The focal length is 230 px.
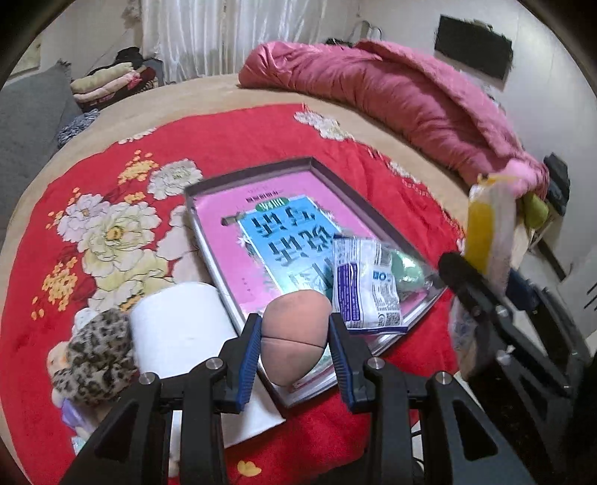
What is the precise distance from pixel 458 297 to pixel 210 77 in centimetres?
180.1

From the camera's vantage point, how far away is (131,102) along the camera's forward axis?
834 millimetres

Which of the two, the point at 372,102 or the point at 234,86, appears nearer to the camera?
the point at 372,102

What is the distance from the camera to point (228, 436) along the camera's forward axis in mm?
99

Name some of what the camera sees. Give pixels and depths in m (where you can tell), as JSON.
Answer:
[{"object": "peach-coloured soft ball", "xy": [295, 332], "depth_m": 0.105}, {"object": "leopard-print plush", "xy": [93, 362]}, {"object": "grey tray", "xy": [258, 175], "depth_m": 0.346}, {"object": "white paper roll", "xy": [179, 332], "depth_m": 0.138}, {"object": "red floral blanket", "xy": [243, 138], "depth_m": 0.460}]

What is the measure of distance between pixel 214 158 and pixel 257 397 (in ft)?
1.394

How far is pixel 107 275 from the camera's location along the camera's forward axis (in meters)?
0.227

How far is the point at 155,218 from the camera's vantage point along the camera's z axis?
0.298 meters

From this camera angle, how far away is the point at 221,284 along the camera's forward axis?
0.245m

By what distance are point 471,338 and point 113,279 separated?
13.86 inches

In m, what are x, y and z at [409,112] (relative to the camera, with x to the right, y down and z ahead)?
(0.335, -0.440, 0.514)

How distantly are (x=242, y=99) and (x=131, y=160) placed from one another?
1.751 ft

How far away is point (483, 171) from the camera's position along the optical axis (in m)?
0.372

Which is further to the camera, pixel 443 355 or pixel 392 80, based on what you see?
pixel 392 80

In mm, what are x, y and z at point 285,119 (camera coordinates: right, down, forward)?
(-30, -392, 549)

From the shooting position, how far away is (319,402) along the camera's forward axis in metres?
0.176

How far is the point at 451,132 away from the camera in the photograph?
432 millimetres

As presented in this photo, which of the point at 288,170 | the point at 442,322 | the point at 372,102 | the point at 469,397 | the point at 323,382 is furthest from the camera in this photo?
the point at 372,102
